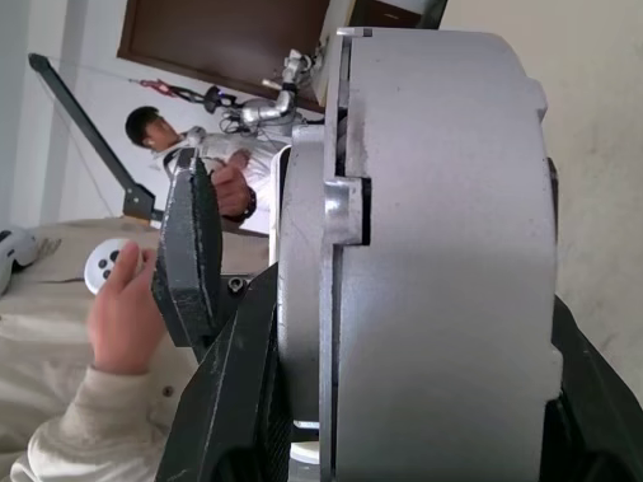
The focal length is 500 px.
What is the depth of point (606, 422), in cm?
6.1
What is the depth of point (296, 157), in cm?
7.7
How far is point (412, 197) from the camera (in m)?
0.061
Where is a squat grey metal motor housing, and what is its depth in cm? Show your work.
Location: (419, 356)
Edges: (280, 265), (555, 265)
Apparent size = 555 - 280 = 275 px
True size ≈ 3.5 cm
Depth = focal length · true size / apparent size = 500 · 3.5 / 275 = 6.4 cm
